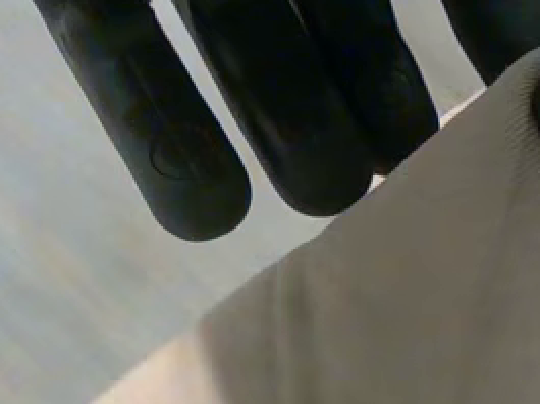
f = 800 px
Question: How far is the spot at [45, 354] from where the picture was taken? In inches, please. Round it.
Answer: 25 in

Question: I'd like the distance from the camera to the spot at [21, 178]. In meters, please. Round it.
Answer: 0.66 m

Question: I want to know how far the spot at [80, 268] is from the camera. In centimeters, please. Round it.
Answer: 64 cm

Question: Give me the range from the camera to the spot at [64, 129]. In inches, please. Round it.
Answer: 26 in

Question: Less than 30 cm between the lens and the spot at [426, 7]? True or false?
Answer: false

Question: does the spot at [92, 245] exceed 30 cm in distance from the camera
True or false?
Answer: true

